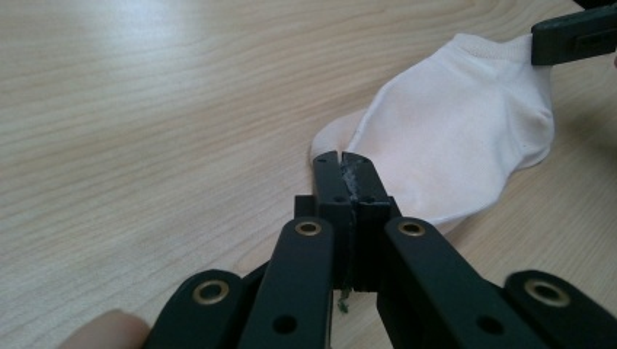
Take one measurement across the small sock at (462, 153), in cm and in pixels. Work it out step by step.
Actual size: about 7.9 cm
Edge pixels: (403, 71), (495, 200)
Size in the image = sqrt((495 - 403)^2 + (200 - 71)^2) = 158 px
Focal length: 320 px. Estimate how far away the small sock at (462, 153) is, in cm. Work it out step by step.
Distance = focal length * actual size / size in the image = 320 * 7.9 / 158 = 16.0 cm
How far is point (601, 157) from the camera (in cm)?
23.9
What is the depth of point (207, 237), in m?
0.124
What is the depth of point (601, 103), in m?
0.289
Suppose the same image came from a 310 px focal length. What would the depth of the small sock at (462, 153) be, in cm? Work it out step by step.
Distance = focal length * actual size / size in the image = 310 * 7.9 / 158 = 15.5 cm
